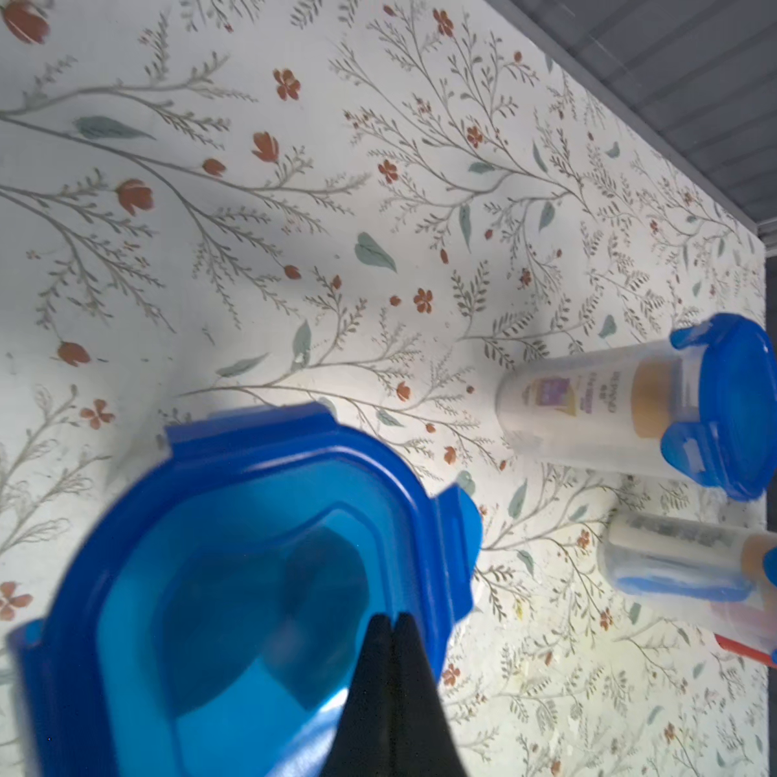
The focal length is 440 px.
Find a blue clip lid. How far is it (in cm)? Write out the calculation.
Pixel: (727, 449)
Edge pixels: (719, 486), (733, 314)
Size in pixels = sqrt((733 - 719)^2 + (486 - 314)^2) = 173 px
True size: about 8.1 cm
Depth = focal length * true size / size in pixels = 440 * 8.1 / 173 = 20.6 cm
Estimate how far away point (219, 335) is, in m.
0.221
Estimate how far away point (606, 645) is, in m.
0.385
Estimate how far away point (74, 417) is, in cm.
18.8
